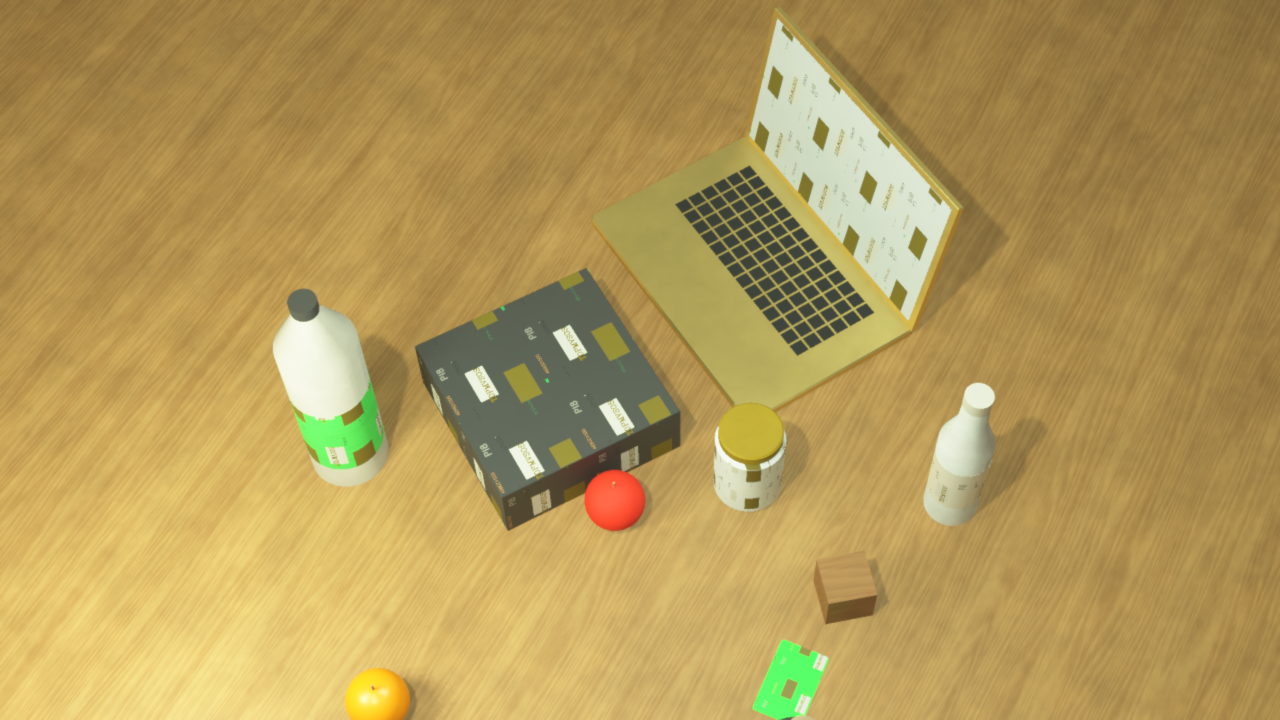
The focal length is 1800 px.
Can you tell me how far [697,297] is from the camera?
2.15 m

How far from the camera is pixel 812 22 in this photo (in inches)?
94.49

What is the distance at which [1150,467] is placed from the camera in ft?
6.68

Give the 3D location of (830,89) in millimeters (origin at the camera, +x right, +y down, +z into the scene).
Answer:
(219, -312, 2079)

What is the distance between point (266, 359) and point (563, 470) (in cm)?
41.5

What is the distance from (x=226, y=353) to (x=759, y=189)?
678 millimetres

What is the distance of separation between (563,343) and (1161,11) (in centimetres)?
96.6

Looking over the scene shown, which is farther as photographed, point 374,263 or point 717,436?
point 374,263

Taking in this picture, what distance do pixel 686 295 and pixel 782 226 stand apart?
15.5cm

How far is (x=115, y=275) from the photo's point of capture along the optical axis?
7.227 feet

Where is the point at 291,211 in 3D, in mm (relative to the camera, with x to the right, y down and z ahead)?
(-434, -185, 2250)

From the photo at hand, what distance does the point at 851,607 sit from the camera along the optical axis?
6.289 ft

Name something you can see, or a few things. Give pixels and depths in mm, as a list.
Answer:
- cube (845, 587): 1907 mm
- card (790, 681): 1908 mm

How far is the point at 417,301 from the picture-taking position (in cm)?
217.4

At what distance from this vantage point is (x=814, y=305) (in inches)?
84.45

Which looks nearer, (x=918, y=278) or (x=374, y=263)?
(x=918, y=278)

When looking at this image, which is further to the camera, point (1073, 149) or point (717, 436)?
point (1073, 149)

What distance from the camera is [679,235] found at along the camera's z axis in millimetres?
2204
